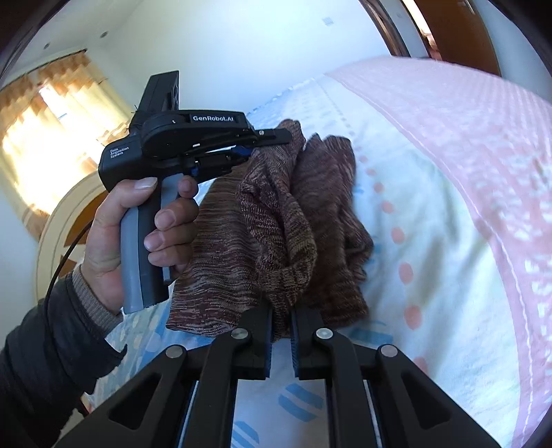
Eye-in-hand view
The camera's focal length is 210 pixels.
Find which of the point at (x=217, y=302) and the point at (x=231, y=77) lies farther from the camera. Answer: Looking at the point at (x=217, y=302) and the point at (x=231, y=77), the one further back is the point at (x=231, y=77).
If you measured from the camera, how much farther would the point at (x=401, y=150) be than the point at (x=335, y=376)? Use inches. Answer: Subtracting the depth of the point at (x=335, y=376) from that of the point at (x=401, y=150) gives 5.3 inches.
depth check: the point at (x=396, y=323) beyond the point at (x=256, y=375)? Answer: yep
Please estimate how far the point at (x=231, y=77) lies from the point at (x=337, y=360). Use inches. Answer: The distance separating the point at (x=231, y=77) and the point at (x=337, y=360) is roughly 85.5 inches.
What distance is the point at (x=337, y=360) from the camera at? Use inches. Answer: From the lens, the point at (x=337, y=360) is about 2.4 inches away.
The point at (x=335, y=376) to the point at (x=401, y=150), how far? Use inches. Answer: The estimated distance from the point at (x=401, y=150) to the point at (x=335, y=376) is 9.0 inches.
